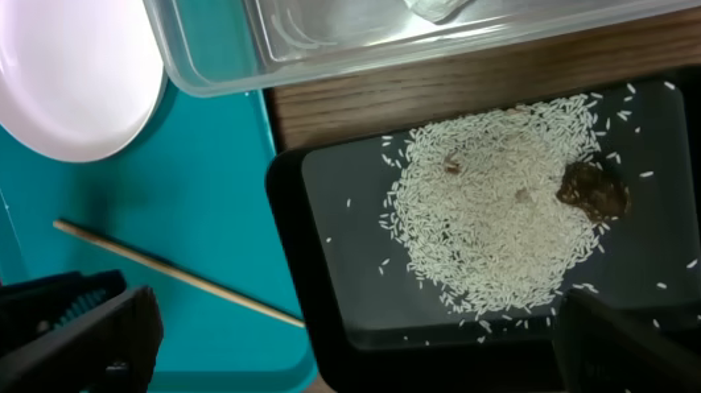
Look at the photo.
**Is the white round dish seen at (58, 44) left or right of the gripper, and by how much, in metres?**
left by 0.240

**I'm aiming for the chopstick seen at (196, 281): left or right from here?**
left

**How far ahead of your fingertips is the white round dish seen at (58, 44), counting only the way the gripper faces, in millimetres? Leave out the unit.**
273

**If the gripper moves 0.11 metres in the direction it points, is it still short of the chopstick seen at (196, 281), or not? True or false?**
True

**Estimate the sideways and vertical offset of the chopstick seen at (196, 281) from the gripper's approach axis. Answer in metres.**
left by 0.136; down by 0.177

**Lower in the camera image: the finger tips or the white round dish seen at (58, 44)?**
The finger tips

